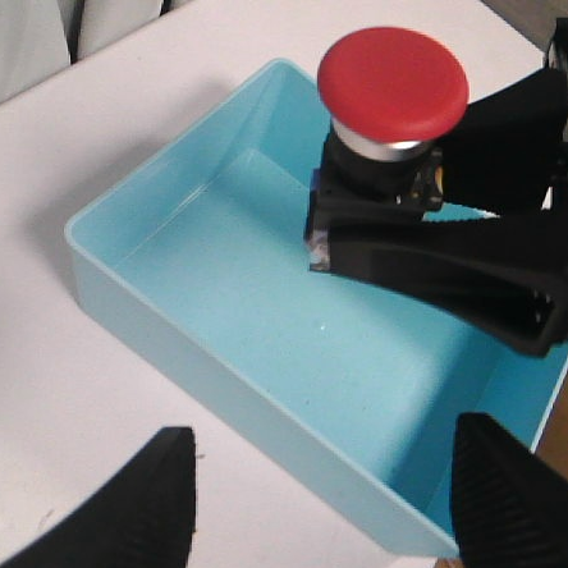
camera fixed. does the red button move left or right to get centred horizontally?
(1) right (2) left
2
Estimate the width of the red button: is it above 0.02 meters?
(1) Yes (2) No
1
Which way does the turquoise box at (343,376) need to move relative to the camera to reach the red button, farther or closer?
(1) closer (2) farther
1
To get to the turquoise box at (343,376), does the red button need to travel up or down in the frame?
(1) up (2) down
2
